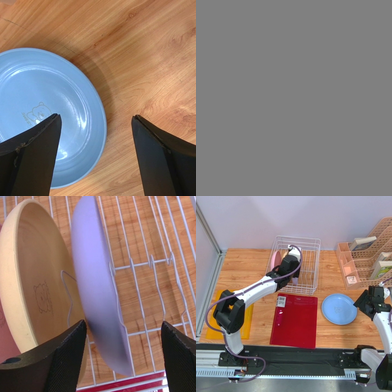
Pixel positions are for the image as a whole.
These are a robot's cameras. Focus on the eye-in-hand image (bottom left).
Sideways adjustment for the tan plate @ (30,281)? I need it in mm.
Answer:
Left 91 mm
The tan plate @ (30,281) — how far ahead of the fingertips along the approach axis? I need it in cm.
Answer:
5.1 cm
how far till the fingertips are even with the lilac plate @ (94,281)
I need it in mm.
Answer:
11 mm
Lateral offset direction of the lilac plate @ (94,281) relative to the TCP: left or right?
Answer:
Left
